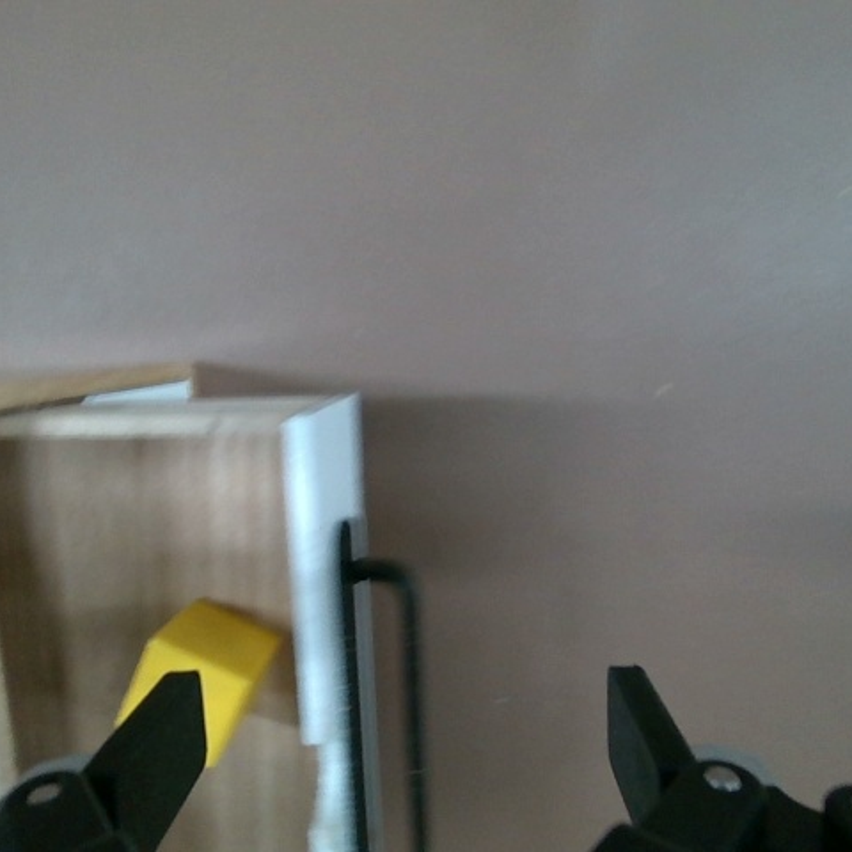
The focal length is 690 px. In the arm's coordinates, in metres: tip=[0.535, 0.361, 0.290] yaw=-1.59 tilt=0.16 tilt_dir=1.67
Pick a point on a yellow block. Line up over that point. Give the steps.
Yellow block: at (208, 639)
Where the gripper would land: (504, 457)
Error right in the picture ≈ -0.135 m
Error up in the picture ≈ -0.067 m
Picture right, in the arm's axes = (cos(yaw), sin(yaw)) = (cos(-1.59), sin(-1.59)) = (-0.019, -1.000)
Picture up, in the arm's axes = (-sin(yaw), cos(yaw)) = (1.000, -0.019)
Move = error right × picture right + error up × picture up = -0.135 × (-0.019, -1.000) + (-0.067) × (1.000, -0.019) = (-0.064, 0.136) m
New position = tip + move = (0.535, 0.361) + (-0.064, 0.136) = (0.471, 0.497) m
Distance to move = √((-0.064)² + 0.136²) = 0.150 m
Lined up to begin with (within 0.02 m)? 0.150 ≥ 0.02, so no
